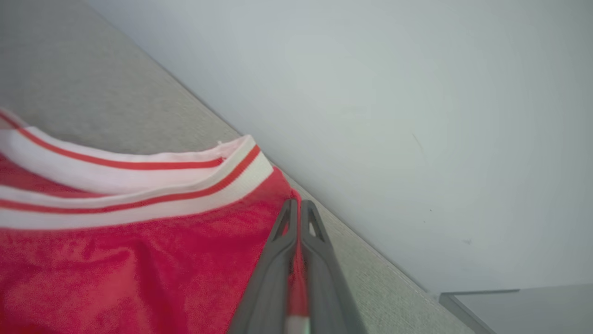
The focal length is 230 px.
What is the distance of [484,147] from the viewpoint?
0.190 metres

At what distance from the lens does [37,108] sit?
16.7cm

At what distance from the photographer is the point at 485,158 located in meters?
0.195
